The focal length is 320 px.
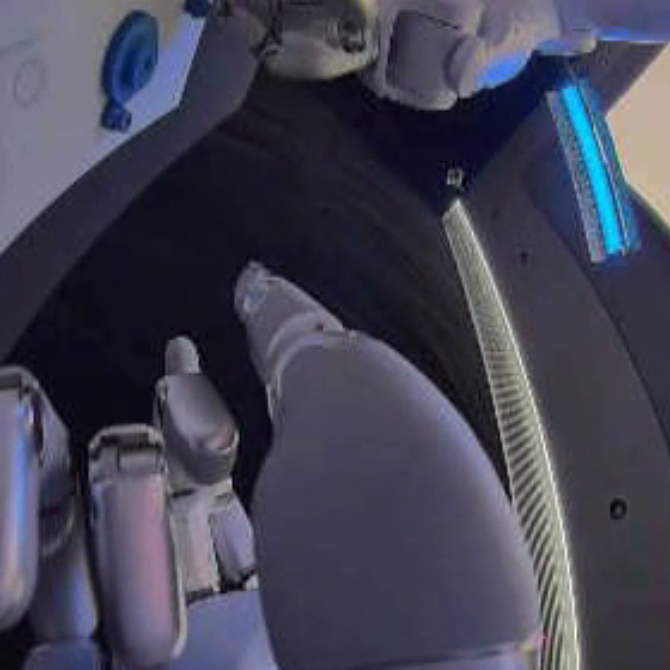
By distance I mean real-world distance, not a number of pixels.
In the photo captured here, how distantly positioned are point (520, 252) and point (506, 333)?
0.536 meters

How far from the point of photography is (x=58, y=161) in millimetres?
170

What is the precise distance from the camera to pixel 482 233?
2437 mm

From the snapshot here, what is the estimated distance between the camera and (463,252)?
2.369m

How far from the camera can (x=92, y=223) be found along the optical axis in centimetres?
28.0

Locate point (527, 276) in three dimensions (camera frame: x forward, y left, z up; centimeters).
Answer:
(190.7, -122.2, 32.7)

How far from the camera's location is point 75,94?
155mm

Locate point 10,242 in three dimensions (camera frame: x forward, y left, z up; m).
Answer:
(0.153, 0.222, 0.065)

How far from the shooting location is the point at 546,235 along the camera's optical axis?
1850 mm

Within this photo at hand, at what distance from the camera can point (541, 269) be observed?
1813mm

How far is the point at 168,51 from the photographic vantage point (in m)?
0.252

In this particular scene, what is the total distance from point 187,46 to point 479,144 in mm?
2901

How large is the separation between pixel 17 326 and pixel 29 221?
0.093m

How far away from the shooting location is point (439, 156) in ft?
8.721

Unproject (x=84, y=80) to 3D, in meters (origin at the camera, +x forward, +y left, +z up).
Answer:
(0.158, 0.159, 0.150)
